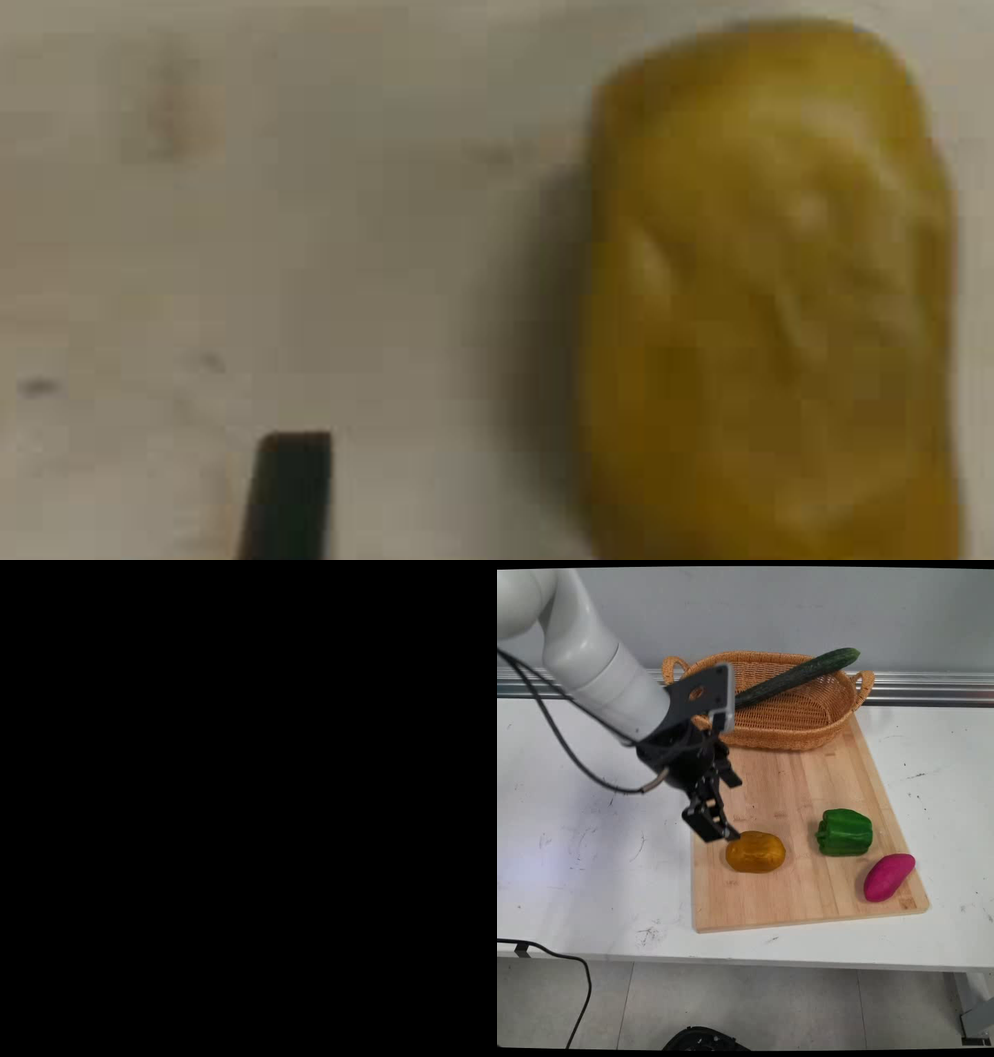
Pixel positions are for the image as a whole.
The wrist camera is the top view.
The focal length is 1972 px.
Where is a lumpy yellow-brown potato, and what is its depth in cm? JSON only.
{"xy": [769, 332], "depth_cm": 27.1}
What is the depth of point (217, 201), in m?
0.327
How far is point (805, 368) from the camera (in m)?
0.270
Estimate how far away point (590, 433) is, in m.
0.281
